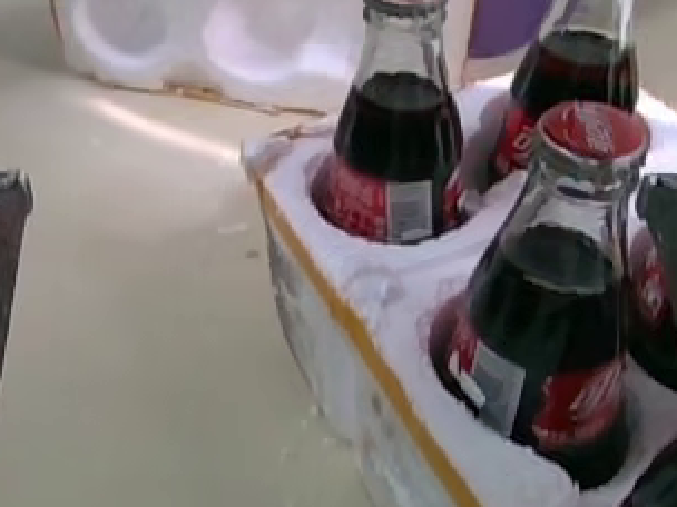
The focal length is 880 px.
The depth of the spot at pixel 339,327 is 0.311 meters.
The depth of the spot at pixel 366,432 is 0.324 meters.
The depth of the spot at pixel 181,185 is 0.508 meters.
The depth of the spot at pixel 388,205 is 0.329 meters.
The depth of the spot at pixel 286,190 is 0.347 meters.
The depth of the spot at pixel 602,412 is 0.282 meters.
